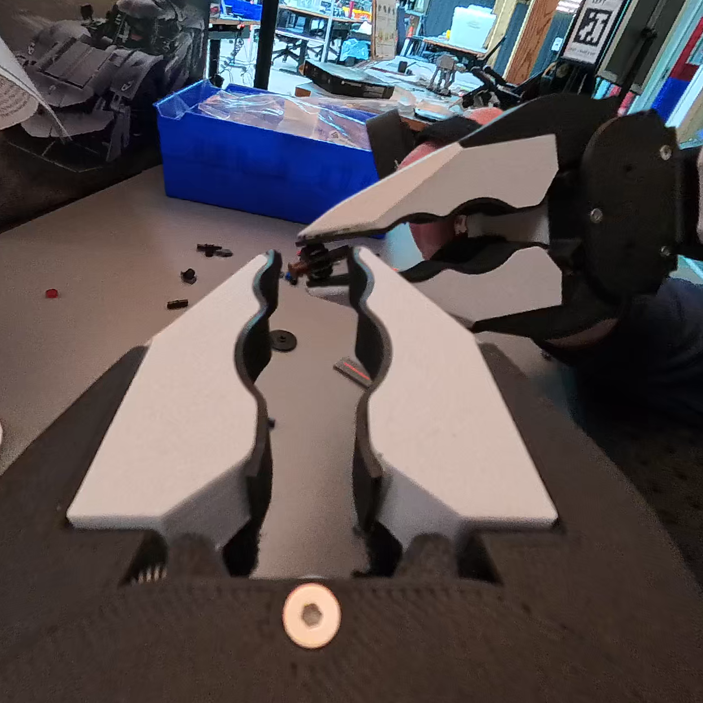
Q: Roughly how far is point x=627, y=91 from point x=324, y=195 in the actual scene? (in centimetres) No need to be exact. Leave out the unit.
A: 153
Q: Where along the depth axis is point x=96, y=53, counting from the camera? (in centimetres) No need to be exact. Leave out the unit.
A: 39
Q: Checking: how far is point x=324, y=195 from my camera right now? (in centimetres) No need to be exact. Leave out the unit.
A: 50
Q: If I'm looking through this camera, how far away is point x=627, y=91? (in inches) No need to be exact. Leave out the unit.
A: 59
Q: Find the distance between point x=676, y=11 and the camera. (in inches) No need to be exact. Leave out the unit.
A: 56
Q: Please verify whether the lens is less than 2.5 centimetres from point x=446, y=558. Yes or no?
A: no
